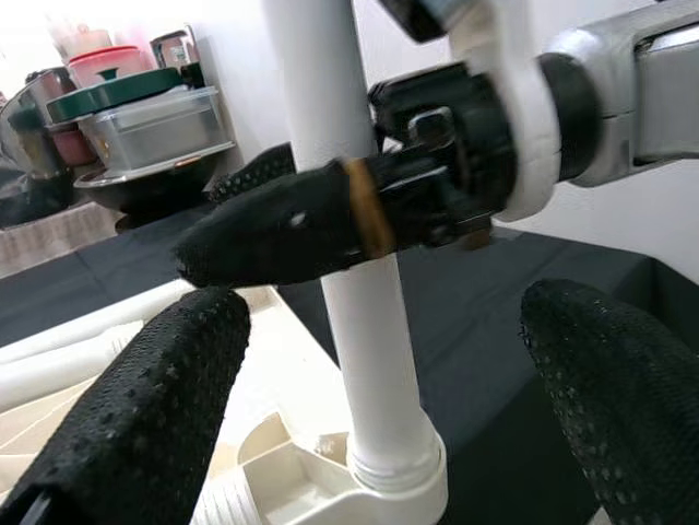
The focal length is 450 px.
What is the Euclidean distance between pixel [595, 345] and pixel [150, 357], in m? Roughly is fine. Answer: 0.07 m
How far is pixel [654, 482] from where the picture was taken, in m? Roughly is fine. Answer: 0.06 m
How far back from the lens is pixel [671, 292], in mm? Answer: 427 mm
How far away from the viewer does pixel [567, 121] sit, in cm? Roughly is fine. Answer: 14 cm
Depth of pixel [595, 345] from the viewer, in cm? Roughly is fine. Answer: 7 cm
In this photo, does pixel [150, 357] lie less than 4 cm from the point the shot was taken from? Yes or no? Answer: No
